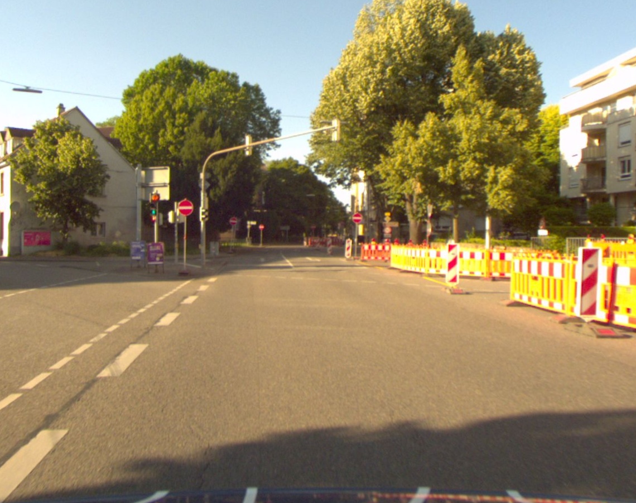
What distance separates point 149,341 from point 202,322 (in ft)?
5.67

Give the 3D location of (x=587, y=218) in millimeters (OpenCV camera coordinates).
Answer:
(22422, -2940, 46673)

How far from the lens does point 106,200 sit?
39.8 m

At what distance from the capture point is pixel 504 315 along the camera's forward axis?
35.3ft

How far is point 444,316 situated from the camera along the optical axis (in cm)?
1035

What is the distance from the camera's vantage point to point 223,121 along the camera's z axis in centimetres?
5129

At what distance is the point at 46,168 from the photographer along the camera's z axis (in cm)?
3076

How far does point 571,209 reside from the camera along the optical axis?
154 feet

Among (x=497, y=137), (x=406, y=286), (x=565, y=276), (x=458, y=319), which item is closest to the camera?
(x=565, y=276)

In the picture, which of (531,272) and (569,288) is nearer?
(569,288)

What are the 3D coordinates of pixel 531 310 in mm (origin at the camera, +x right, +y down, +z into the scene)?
(3961, 1094, 10366)

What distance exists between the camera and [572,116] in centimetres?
5099

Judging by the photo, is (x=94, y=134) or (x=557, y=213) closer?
(x=94, y=134)

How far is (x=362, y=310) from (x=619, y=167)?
132ft

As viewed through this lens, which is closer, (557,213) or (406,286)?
(406,286)

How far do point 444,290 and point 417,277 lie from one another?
16.6 feet

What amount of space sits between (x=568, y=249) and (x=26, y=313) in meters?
27.4

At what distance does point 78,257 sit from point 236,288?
23.3 m

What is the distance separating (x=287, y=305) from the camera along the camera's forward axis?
38.4ft

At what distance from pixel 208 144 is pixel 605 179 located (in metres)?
34.6

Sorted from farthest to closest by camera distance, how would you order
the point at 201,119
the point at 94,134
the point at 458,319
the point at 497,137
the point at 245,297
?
the point at 201,119, the point at 94,134, the point at 497,137, the point at 245,297, the point at 458,319

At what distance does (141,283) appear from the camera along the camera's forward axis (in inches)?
664

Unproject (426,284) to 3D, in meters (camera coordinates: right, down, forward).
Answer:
(3.35, 1.06, 17.07)
